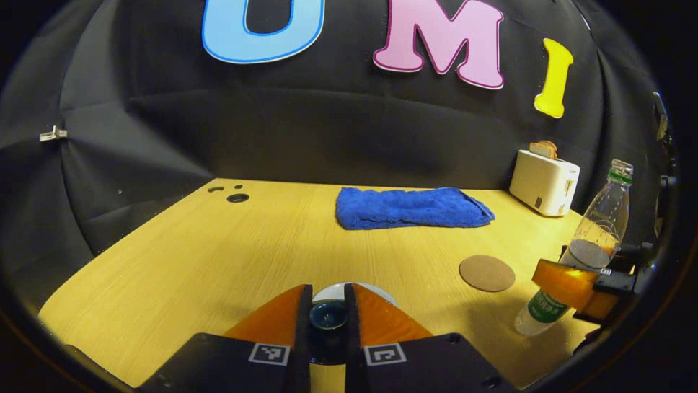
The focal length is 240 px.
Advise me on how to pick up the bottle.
Grip it gently around the middle and keep it upright so it doesn't tip or get crushed.

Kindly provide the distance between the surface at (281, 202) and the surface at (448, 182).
Roughly 45.8cm.

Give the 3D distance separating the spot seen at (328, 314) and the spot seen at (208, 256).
They're about 27.5cm apart.

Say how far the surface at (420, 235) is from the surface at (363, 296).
It comes to 31.2cm.

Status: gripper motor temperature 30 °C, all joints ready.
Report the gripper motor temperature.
30 °C

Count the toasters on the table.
One toaster.

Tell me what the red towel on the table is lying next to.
The towel is blue, not red.

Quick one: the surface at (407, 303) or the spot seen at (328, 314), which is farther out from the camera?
The surface at (407, 303), I'd say.

